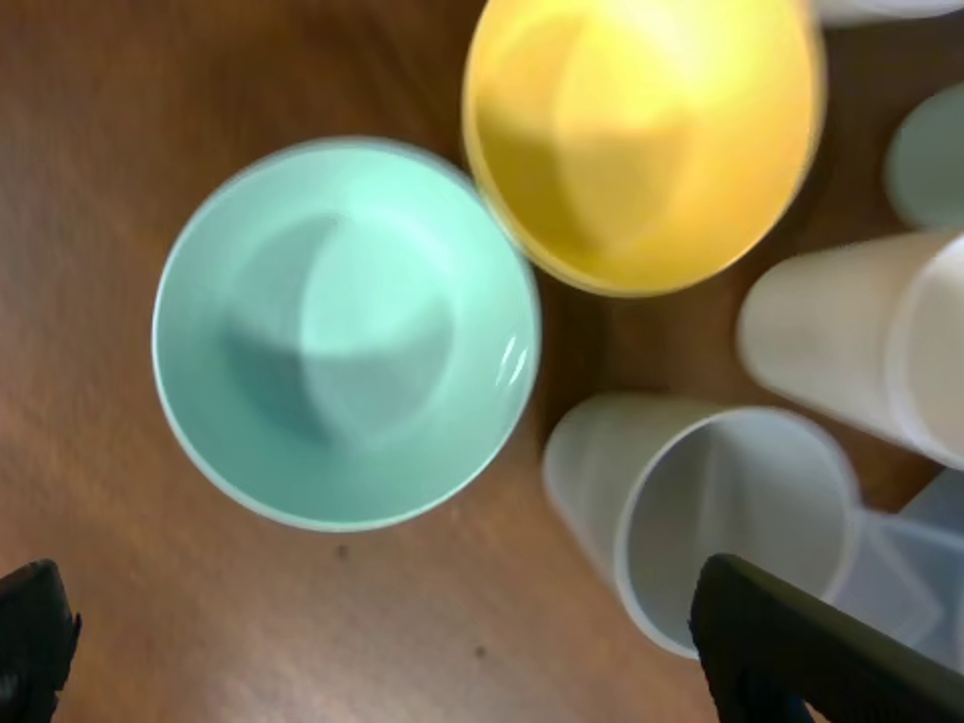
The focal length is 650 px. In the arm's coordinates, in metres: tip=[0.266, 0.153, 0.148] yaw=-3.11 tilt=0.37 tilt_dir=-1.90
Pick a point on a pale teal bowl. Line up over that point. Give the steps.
Pale teal bowl: pixel (344, 328)
Where the gripper would land: (331, 404)
Gap right in the picture ≈ 0.005 m
Gap up in the picture ≈ 0.029 m
Picture right, in the arm's axes = (cos(yaw), sin(yaw)) = (cos(-3.11), sin(-3.11)) = (-1.000, -0.032)
Picture up, in the arm's axes = (-sin(yaw), cos(yaw)) = (0.032, -1.000)
Move = gap right × picture right + gap up × picture up = 0.005 × (-1.000, -0.032) + 0.029 × (0.032, -1.000) = (-0.004, -0.029) m
New position = tip + move = (0.266, 0.153) + (-0.004, -0.029) = (0.262, 0.124) m
Distance to move = √((-0.004)² + (-0.029)²) = 0.029 m
Lined up to begin with (within 0.02 m)? 0.029 ≥ 0.02, so no
